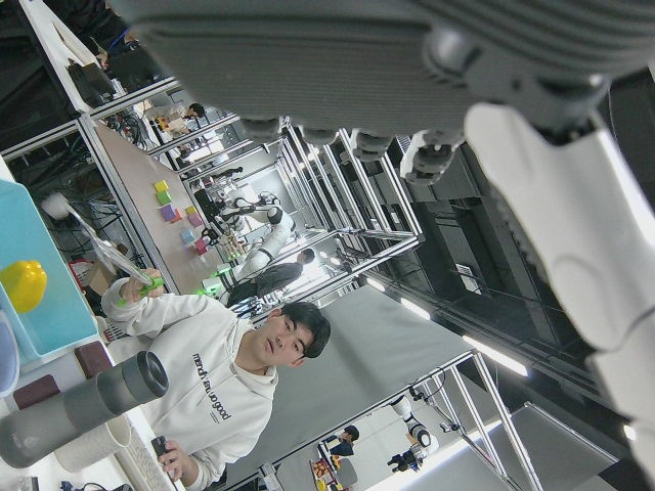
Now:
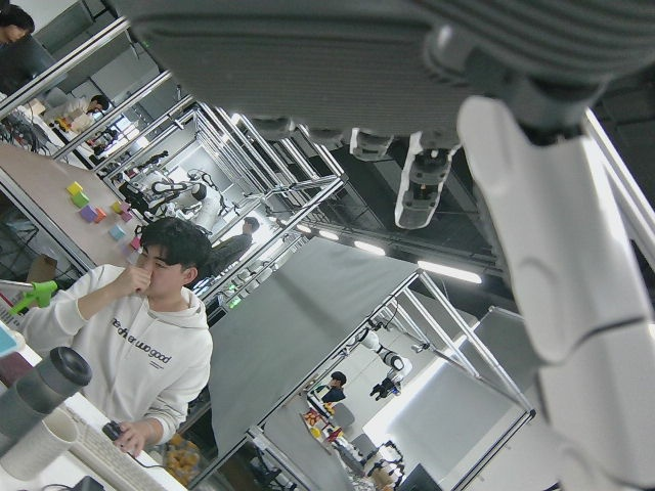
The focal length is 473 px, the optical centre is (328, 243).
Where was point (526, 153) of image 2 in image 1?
moved
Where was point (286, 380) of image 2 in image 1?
[311, 425]
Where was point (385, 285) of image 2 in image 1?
[434, 356]
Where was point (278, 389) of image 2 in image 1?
[301, 432]
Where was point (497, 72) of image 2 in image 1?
on the gripper
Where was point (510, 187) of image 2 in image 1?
moved
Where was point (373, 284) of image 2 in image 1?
[420, 351]
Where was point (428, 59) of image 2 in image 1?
on the gripper
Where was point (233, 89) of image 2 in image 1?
on the gripper
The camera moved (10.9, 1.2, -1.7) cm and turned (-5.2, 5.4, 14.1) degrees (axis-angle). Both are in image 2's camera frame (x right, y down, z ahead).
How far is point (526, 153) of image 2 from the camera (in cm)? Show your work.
Same point in image 1: it moved, so can't triangulate
Estimated depth ≈ 7.2 cm
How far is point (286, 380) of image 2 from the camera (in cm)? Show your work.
Same point in image 1: (311, 425)
Lens distortion: small
Corrected for the turn = (311, 425) rotated by (5.2, -5.4, -14.1) degrees = (306, 382)
Shift in x = 306 - 286 = 20 px
Pixels from centre = 306 - 328 = -22 px
Depth = (focal length × move right - pixels from centre × move ahead) / shift = (473 × 10.9 - (-22) × (-1.7)) / 20 = (5155.7 - 37.4) / 20 = 5118.3 / 20 = 255.9 cm
